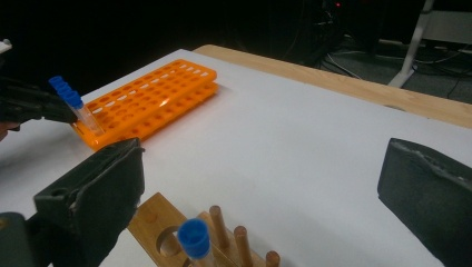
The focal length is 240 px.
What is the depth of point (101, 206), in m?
0.06
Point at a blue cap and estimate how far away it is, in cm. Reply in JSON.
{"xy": [192, 233], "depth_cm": 13.2}
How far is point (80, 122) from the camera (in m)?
0.37
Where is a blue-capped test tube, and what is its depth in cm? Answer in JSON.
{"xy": [68, 94], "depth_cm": 30.2}
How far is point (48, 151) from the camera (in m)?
0.41
